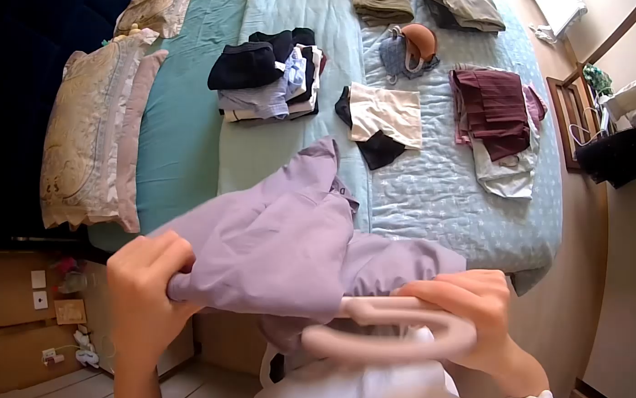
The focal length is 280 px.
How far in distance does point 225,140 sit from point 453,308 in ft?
2.736

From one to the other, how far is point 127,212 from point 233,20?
2.779ft

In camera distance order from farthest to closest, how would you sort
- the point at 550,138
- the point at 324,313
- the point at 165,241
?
the point at 550,138 → the point at 165,241 → the point at 324,313

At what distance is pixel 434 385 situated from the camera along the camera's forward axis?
22.6cm

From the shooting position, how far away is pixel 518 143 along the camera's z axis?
67.3cm

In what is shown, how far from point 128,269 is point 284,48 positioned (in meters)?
0.727

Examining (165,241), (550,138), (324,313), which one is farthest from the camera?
(550,138)

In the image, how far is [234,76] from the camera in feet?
2.342

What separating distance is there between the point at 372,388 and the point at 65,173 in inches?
39.10

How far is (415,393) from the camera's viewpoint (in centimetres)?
21.9

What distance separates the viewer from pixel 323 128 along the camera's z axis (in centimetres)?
81.1

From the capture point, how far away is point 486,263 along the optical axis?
70.7 centimetres

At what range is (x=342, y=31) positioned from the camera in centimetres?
82.5

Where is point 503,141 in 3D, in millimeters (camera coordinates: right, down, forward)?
(544, -177, 687)

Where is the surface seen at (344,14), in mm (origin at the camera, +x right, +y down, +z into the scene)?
(98, -656, 840)

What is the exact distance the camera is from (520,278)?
2.687 ft

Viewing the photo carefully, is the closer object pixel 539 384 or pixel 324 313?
pixel 324 313

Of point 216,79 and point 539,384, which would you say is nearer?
point 539,384

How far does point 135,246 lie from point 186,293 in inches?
2.51

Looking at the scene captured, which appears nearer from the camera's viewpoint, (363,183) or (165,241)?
(165,241)

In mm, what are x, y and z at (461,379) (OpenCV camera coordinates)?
(229, 280, 332)

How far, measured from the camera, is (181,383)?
3.526 feet

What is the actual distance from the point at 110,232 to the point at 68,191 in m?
0.302
